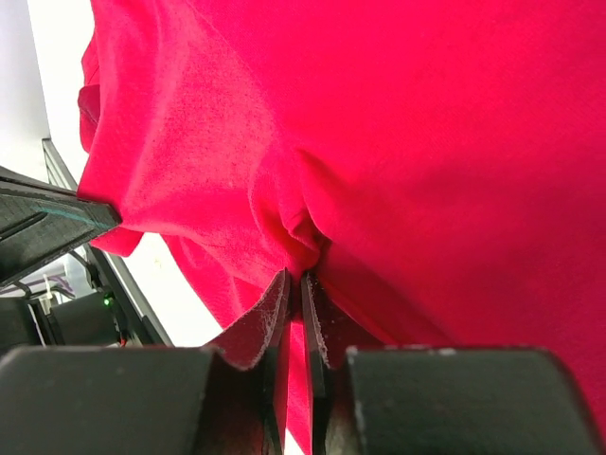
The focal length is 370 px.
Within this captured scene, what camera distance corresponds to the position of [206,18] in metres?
0.14

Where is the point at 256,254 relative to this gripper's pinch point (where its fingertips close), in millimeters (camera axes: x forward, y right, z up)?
(13, -18, 9)

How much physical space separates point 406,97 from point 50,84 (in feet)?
1.56

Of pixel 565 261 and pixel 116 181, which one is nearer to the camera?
pixel 565 261

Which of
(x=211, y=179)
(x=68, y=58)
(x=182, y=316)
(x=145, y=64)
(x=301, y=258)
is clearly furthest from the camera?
(x=68, y=58)

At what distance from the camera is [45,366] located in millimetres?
33

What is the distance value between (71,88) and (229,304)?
30.5 cm

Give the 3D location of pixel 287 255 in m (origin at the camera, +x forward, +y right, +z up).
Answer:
(0.138, -0.005, -0.010)

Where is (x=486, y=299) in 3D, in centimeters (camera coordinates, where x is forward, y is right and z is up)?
(9.8, 4.9, -1.9)

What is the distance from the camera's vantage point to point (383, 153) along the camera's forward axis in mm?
106

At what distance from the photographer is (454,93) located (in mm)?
90

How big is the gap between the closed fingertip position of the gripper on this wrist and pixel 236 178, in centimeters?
5.1

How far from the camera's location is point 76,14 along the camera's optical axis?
29.6cm

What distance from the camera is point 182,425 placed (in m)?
0.03

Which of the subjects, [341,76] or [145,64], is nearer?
[341,76]

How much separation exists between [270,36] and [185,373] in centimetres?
11.8

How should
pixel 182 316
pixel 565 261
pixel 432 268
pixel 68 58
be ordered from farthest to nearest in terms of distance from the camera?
pixel 68 58, pixel 182 316, pixel 432 268, pixel 565 261

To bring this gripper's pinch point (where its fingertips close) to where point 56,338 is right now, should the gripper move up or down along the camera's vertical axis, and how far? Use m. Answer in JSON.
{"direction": "down", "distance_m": 0.091}

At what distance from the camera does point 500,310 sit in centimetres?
9.6

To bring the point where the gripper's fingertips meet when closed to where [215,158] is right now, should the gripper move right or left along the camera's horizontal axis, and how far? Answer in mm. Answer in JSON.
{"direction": "left", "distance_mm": 37}

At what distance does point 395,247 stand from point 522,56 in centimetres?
5.6

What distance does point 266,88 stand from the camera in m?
0.13

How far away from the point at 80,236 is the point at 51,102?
1.093 ft

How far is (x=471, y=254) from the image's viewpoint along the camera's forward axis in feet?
0.32

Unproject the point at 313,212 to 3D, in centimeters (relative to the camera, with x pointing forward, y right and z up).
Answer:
(12.0, 0.4, 0.5)

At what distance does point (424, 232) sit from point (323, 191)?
0.03 meters

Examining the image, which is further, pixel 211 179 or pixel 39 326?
pixel 39 326
